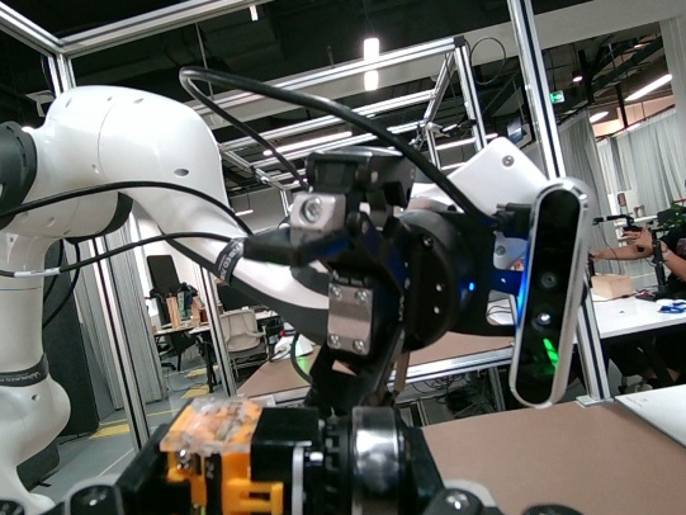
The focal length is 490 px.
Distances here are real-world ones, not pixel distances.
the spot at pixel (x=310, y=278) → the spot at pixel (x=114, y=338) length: 101.2 cm
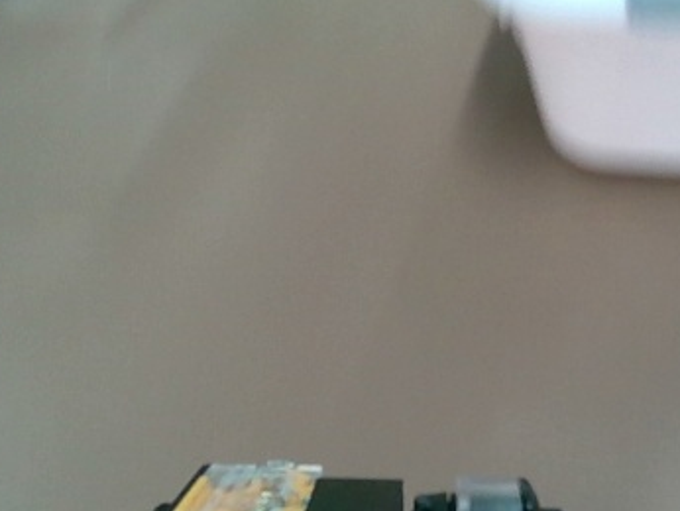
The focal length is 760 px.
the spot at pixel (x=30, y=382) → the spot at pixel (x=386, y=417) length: 24.2 cm
